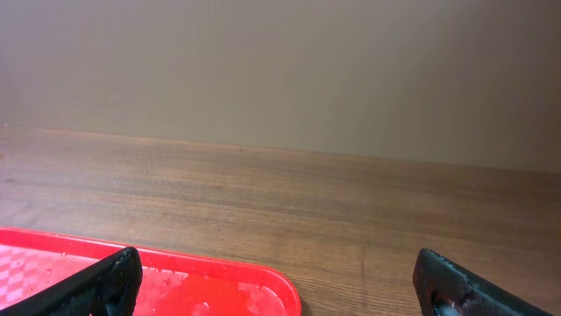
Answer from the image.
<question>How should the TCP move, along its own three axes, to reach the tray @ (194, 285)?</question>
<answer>Relative to the jaws and in their own frame, the tray is 0.089 m left, 0.175 m down and 0.142 m forward.</answer>
